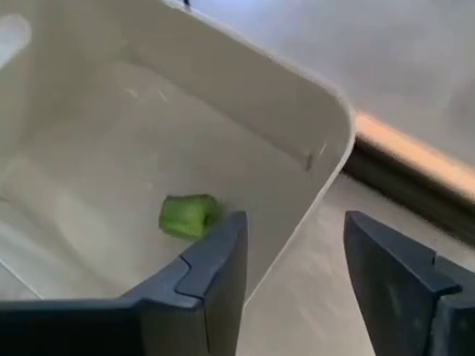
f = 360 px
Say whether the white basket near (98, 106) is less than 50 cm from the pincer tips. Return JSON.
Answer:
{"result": true}
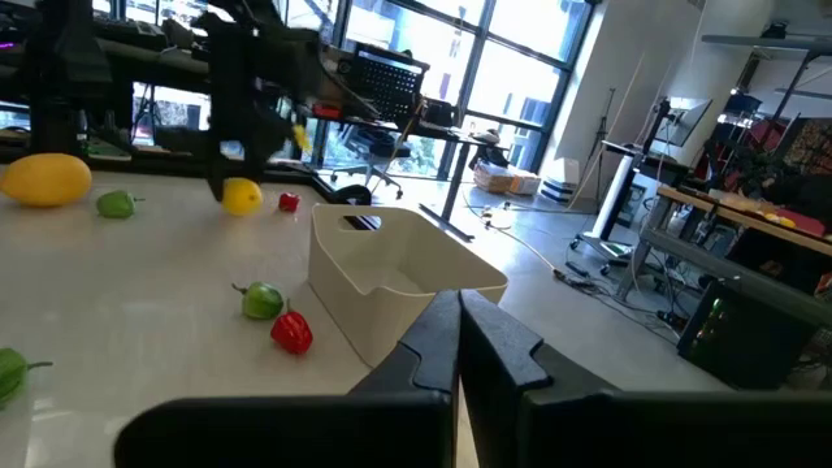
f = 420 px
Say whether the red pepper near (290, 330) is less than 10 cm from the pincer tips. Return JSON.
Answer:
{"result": false}
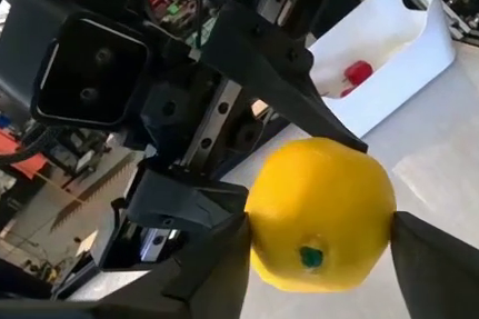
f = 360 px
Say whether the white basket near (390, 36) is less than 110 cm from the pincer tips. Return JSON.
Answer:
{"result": true}
